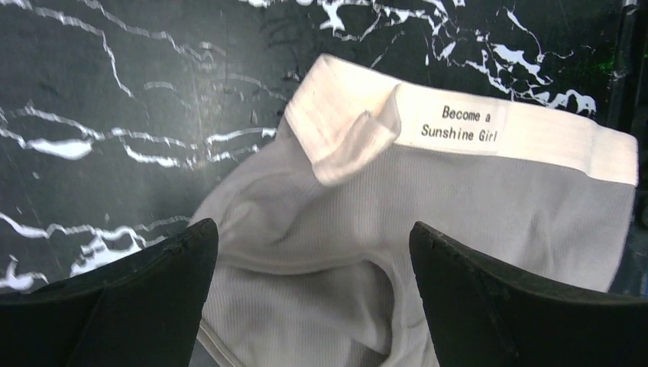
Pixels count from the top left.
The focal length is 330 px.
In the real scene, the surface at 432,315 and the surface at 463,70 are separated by 161 millimeters, point to point.
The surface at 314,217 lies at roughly 194 millimeters from the camera.
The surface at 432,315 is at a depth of 119 millimeters.
